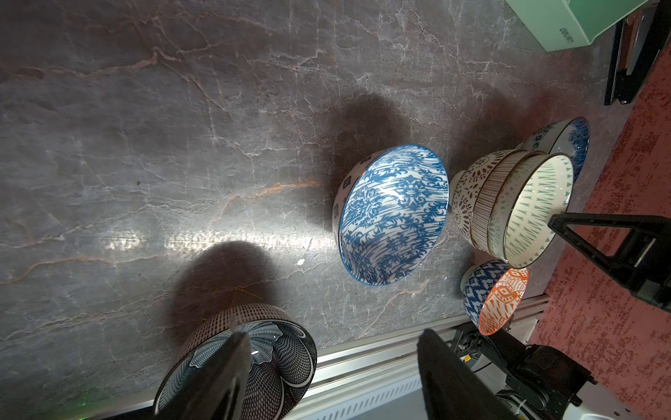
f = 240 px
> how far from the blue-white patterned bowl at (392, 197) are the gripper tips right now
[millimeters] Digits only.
173
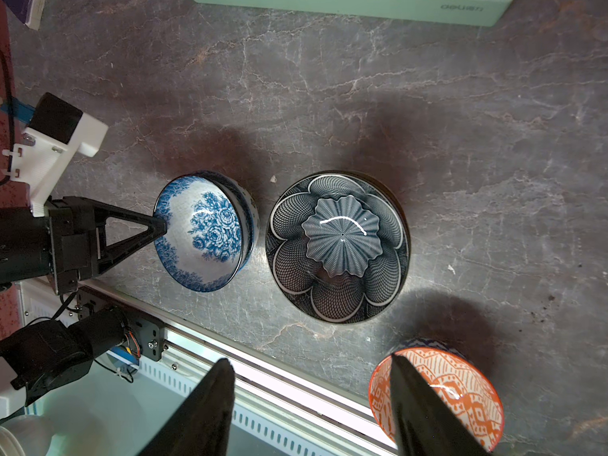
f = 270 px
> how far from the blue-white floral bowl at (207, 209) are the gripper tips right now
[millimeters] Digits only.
252
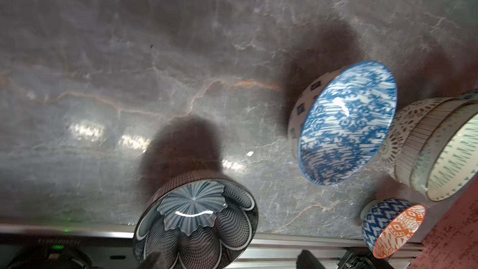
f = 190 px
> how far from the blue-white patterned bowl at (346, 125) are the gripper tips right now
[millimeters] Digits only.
212
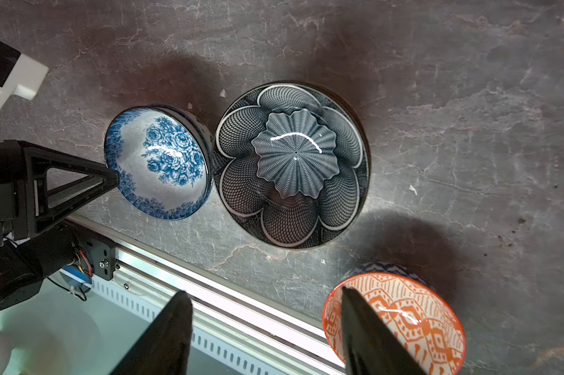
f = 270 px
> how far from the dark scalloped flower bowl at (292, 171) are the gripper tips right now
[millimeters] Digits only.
145
